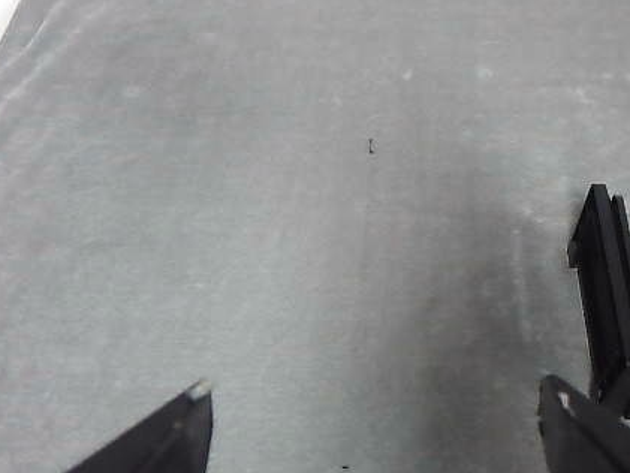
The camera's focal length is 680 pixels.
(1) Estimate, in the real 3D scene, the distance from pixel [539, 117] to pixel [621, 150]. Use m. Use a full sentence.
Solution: From pixel [539, 117] to pixel [621, 150] it is 0.069 m.
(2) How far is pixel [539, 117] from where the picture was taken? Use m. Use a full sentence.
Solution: From where the picture was taken, pixel [539, 117] is about 0.535 m away.
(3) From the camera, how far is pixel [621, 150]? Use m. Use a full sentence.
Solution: Seen from the camera, pixel [621, 150] lies at a depth of 0.506 m.
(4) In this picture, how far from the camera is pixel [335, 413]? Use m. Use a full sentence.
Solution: Looking through the camera, pixel [335, 413] is about 0.421 m away.
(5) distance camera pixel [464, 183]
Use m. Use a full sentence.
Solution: The camera is separated from pixel [464, 183] by 0.508 m.
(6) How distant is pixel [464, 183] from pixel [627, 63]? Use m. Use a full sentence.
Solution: The distance separating pixel [627, 63] and pixel [464, 183] is roughly 0.190 m.
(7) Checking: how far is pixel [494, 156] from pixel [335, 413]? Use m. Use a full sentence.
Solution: The Euclidean distance from pixel [494, 156] to pixel [335, 413] measures 0.235 m.
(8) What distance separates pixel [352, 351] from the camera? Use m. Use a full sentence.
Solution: Relative to the camera, pixel [352, 351] sits at a depth of 0.443 m.
